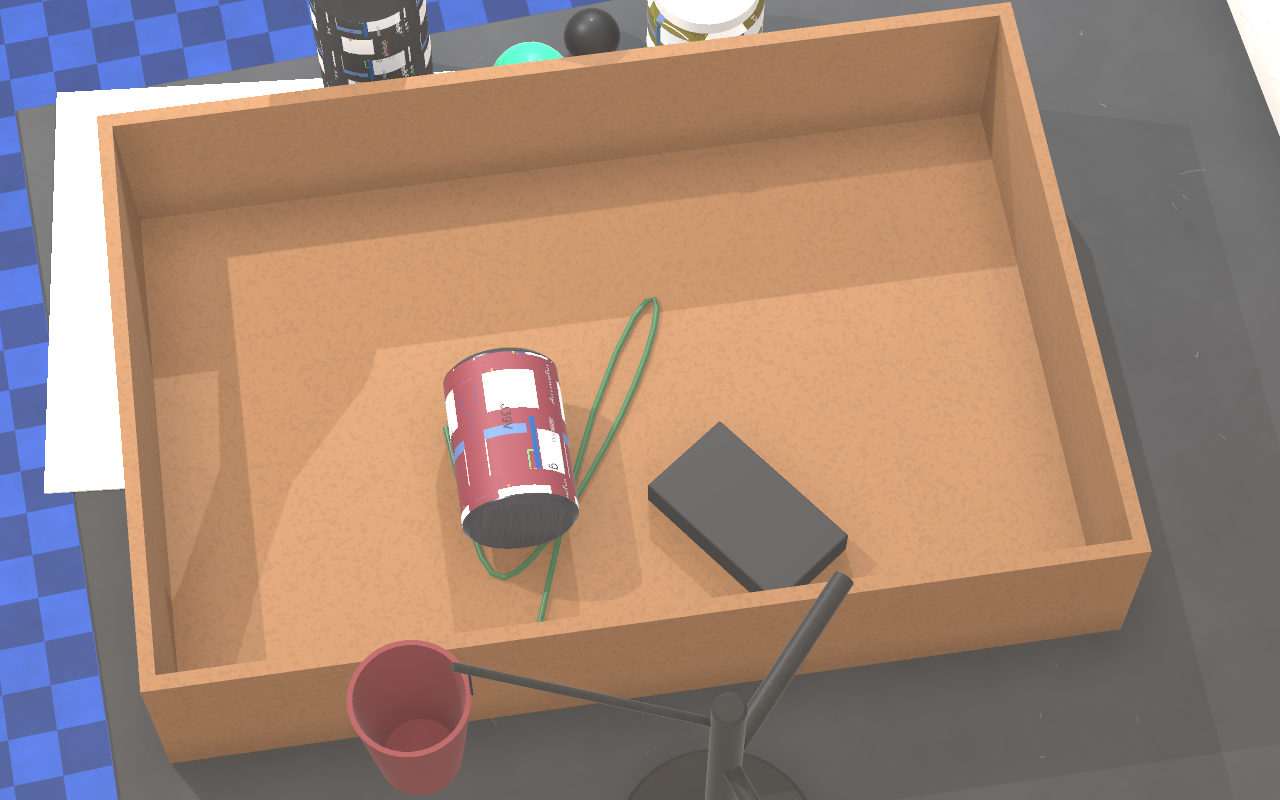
Q: What depth does the camera see the box at (746, 514) at?
A: 179 cm
Q: What distance is there between the box at (746, 514) and the can at (510, 448)?
A: 16 cm
Q: Judging from the image, how far is the ball at (591, 32) from the spot at (597, 278)?
A: 18 cm
Q: How far from the spot at (1083, 564) is the spot at (149, 748)?
A: 58 cm
Q: Q: distance between the spot at (252, 667) and the spot at (327, 625)?
A: 14 cm
Q: does the ball at (591, 32) sit further than 300 cm away from the lens
(Y/N)
A: N
Q: Straight-line distance, the spot at (414, 252) to the spot at (505, 504)?
A: 24 cm
